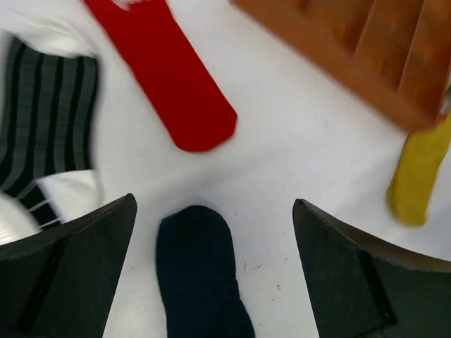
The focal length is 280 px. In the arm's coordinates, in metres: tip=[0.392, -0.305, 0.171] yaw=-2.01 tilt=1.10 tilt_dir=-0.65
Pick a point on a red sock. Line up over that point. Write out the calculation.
Red sock: pixel (198, 116)
Going straight down, the gripper lands at: (163, 211)
Error right in the picture ≈ 0.031 m
Error up in the picture ≈ 0.103 m
Picture right, in the arm's axes = (cos(yaw), sin(yaw)) = (cos(-2.01), sin(-2.01)) = (-0.425, -0.905)
Picture up, in the arm's axes = (-sin(yaw), cos(yaw)) = (0.905, -0.425)
Move = error right × picture right + error up × picture up = 0.031 × (-0.425, -0.905) + 0.103 × (0.905, -0.425) = (0.080, -0.072) m
New position = tip + move = (0.392, -0.305) + (0.080, -0.072) = (0.472, -0.377) m
Distance to move = √(0.080² + (-0.072)²) = 0.108 m
Lined up to begin with (within 0.02 m)? 0.108 ≥ 0.02, so no
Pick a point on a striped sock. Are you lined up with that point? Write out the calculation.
Striped sock: pixel (51, 94)
Going straight down, the gripper lands at: (163, 211)
Error right in the picture ≈ -0.111 m
Error up in the picture ≈ 0.102 m
Picture right, in the arm's axes = (cos(yaw), sin(yaw)) = (cos(-2.01), sin(-2.01)) = (-0.425, -0.905)
Picture up, in the arm's axes = (-sin(yaw), cos(yaw)) = (0.905, -0.425)
Move = error right × picture right + error up × picture up = -0.111 × (-0.425, -0.905) + 0.102 × (0.905, -0.425) = (0.139, 0.057) m
New position = tip + move = (0.392, -0.305) + (0.139, 0.057) = (0.531, -0.248) m
Distance to move = √(0.139² + 0.057²) = 0.150 m
Lined up (within 0.02 m)? 0.150 ≥ 0.02, so no
